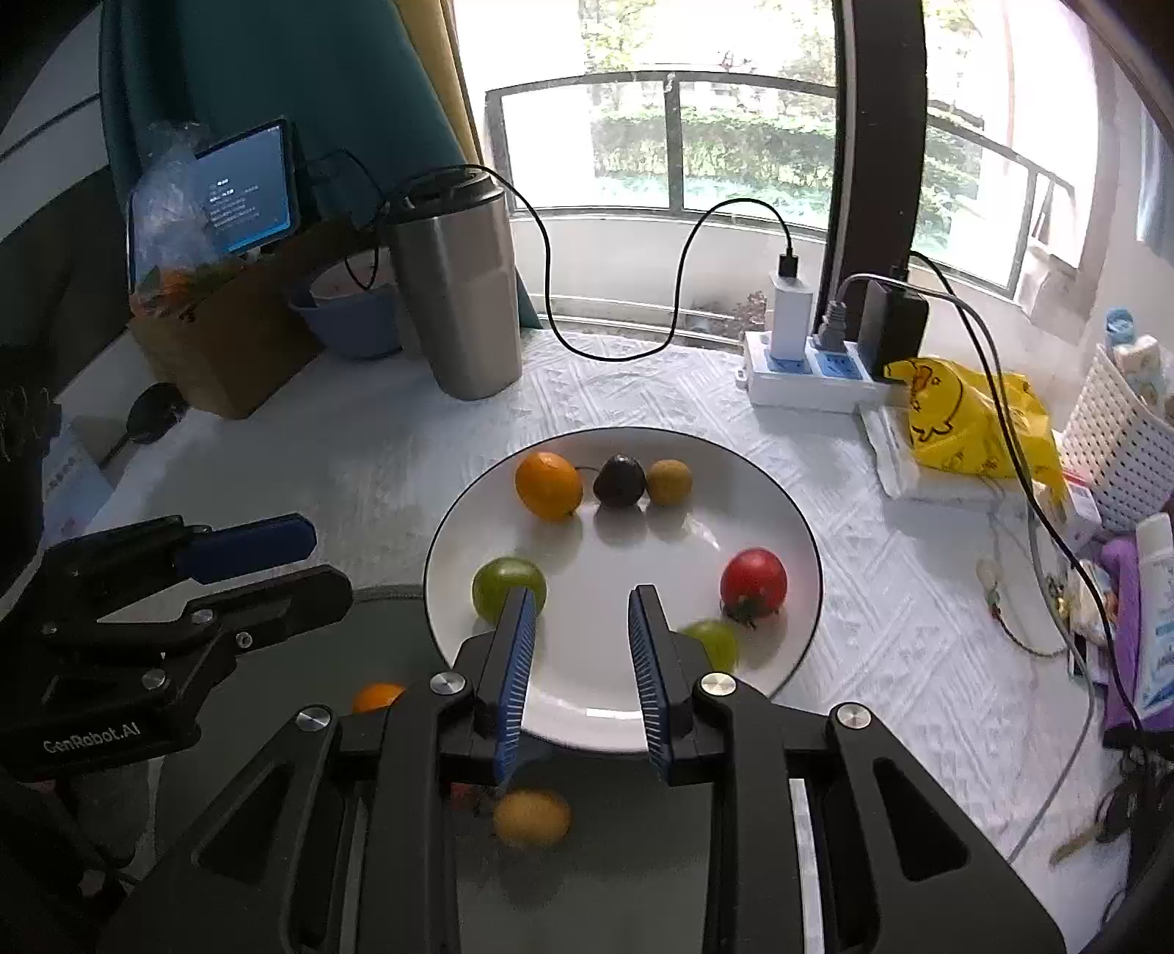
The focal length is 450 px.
Query: If you ran a tape measure from the lens to each object, which of the dark fruit at pixel (621, 481) or the yellowish fruit at pixel (527, 820) would give the larger reading?
A) the yellowish fruit
B) the dark fruit
Result: B
Query: To touch the yellowish fruit at pixel (527, 820), would the camera have to travel farther than the dark fruit at pixel (621, 481) is from it?
A) no
B) yes
Result: A
Query: Suppose you trimmed away the right half of the picture. Would most of the white patterned cloth at pixel (365, 448) remain?
A) yes
B) no
Result: A
Query: If you kept only the pixel columns with index above width / 2, would the part of the white patterned cloth at pixel (365, 448) still be visible?
A) yes
B) no
Result: B
